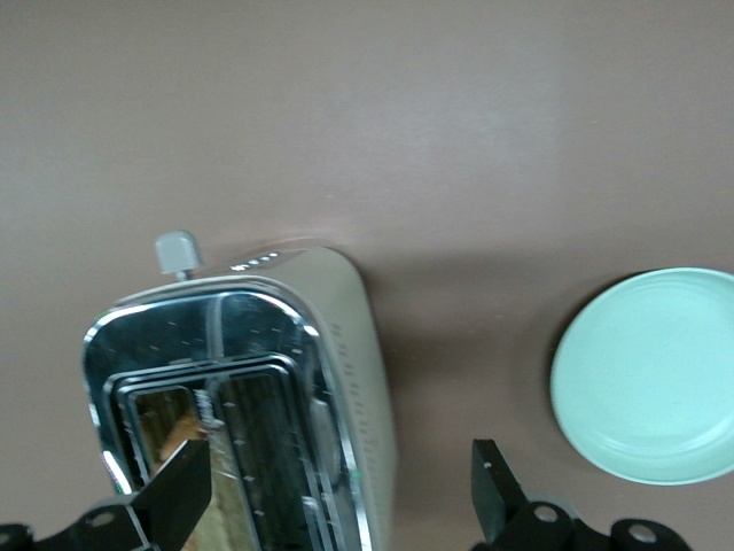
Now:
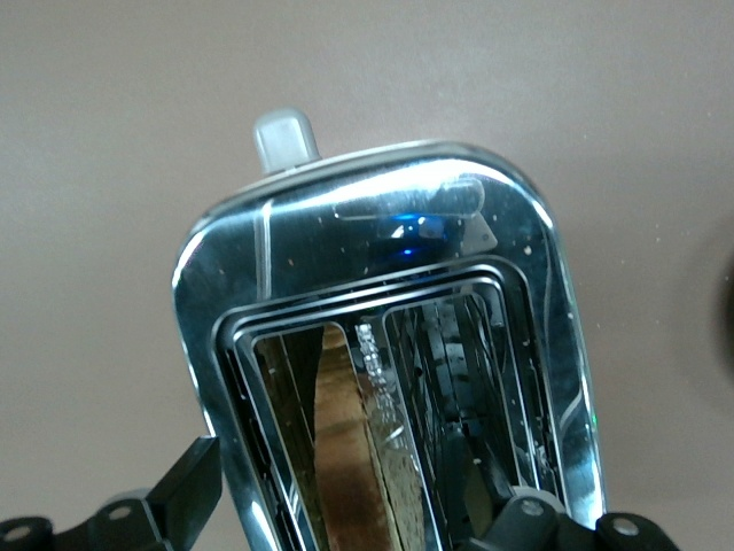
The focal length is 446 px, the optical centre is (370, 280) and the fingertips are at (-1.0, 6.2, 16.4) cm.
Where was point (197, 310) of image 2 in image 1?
[97, 373]
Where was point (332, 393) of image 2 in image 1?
[184, 431]
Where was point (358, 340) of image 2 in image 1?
[197, 399]
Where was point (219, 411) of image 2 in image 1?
[108, 440]
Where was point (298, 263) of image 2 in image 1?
[158, 348]
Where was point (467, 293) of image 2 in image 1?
[265, 374]
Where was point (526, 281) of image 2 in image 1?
[299, 370]
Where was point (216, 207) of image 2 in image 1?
[111, 308]
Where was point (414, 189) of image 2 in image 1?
[226, 309]
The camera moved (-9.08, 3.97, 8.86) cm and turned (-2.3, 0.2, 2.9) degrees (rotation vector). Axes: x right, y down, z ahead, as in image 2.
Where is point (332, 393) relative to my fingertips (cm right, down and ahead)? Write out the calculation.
In image 1: (184, 431)
Lens distortion: small
Corrected for the turn = (184, 431) rotated by (2.3, -0.2, -2.9) degrees = (192, 421)
Disparity in x = 192 − 332 = -140 px
Pixels from centre = 192 − 370 = -178 px
Depth = (focal length × move right − pixels from centre × move ahead) ÷ disparity = (446 × (-9.08) − (-178) × 8.86) ÷ (-140) = (-4049.68 − (-1577.08)) ÷ (-140) = -2472.6 ÷ (-140) = 17.7 cm
Right of the camera = (x − centre x) × depth ÷ focal length = (332 − 370) × 17.7 ÷ 446 = -1.5 cm
Down from the camera = (y − centre y) × depth ÷ focal length = (393 − 280) × 17.7 ÷ 446 = 4.5 cm
From the fingertips = (right, down, depth) − fingertips = (-1.5, 4.5, 17.7) − (-1.0, 6.2, 16.4) = (-0.5, -1.7, 1.3) cm
Is that point where the fingertips would close? maybe
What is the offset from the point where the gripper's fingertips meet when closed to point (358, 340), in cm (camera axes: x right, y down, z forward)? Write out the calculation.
In image 1: (197, 399)
Lens distortion: small
Corrected for the turn = (197, 399) rotated by (2.3, -0.2, -2.9) degrees = (203, 389)
Disparity in x = 203 − 358 = -155 px
Pixels from centre = 203 − 370 = -167 px
Depth = (focal length × move right − pixels from centre × move ahead) ÷ disparity = (446 × (-9.08) − (-167) × 8.86) ÷ (-155) = (-4049.68 − (-1479.62)) ÷ (-155) = -2570.06 ÷ (-155) = 16.6 cm
Right of the camera = (x − centre x) × depth ÷ focal length = (358 − 370) × 16.6 ÷ 446 = -0.4 cm
Down from the camera = (y − centre y) × depth ÷ focal length = (340 − 280) × 16.6 ÷ 446 = 2.2 cm
From the fingertips = (right, down, depth) − fingertips = (-0.4, 2.2, 16.6) − (-1.0, 6.2, 16.4) = (0.6, -4.0, 0.2) cm
Is that point where the fingertips would close? no
